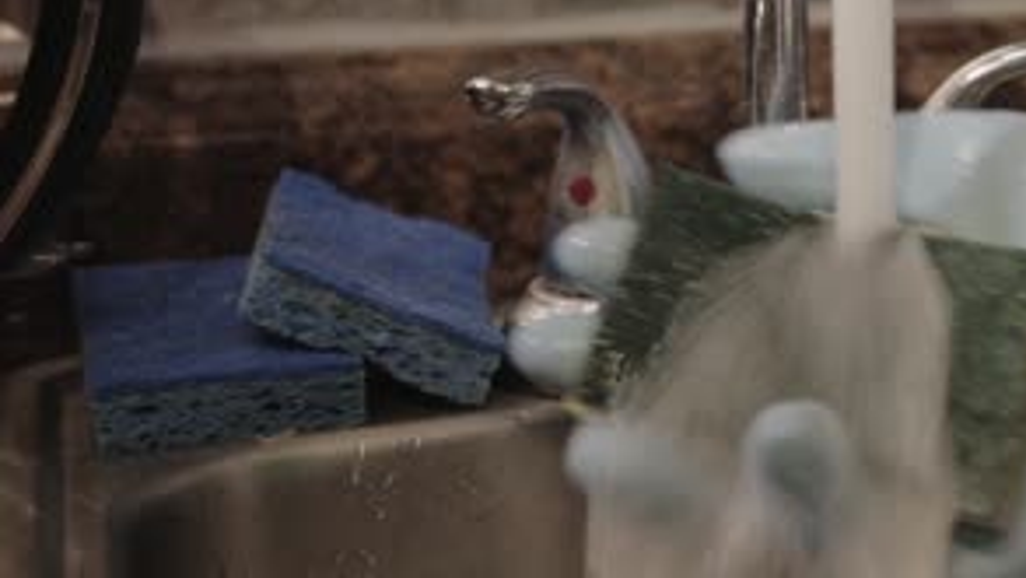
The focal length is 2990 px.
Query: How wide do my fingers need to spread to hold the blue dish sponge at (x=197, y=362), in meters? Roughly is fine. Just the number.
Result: 0.07
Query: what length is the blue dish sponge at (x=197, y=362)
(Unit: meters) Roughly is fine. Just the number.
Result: 0.11
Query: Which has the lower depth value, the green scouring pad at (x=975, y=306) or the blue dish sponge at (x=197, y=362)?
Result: green scouring pad
